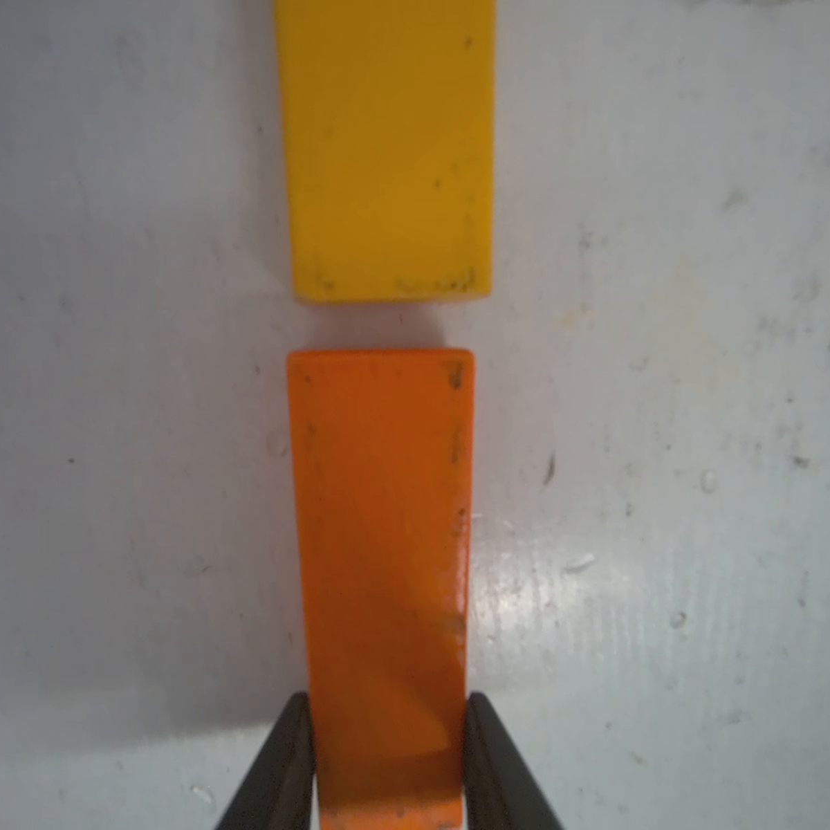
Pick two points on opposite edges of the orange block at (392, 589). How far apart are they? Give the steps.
Physical size ≈ 2.7 cm
Edges: (302, 589), (468, 589)
Size in pixels = 468 - 302 = 166 px
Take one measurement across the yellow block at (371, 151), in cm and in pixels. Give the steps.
Physical size ≈ 2.8 cm
Edges: (284, 151), (494, 151)
Size in pixels = 494 - 284 = 210 px
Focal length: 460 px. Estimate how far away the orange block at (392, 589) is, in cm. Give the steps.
Depth = focal length * physical size / size in pixels = 460 * 2.7 / 166 = 7.5 cm
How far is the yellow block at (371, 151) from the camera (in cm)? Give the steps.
Depth = focal length * physical size / size in pixels = 460 * 2.8 / 210 = 6.1 cm
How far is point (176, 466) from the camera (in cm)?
8.4
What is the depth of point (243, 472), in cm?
8.6
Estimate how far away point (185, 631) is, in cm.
9.3
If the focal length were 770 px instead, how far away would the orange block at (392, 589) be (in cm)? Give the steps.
Depth = focal length * physical size / size in pixels = 770 * 2.7 / 166 = 12.5 cm
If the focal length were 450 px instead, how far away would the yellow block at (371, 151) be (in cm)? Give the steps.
Depth = focal length * physical size / size in pixels = 450 * 2.8 / 210 = 6.0 cm
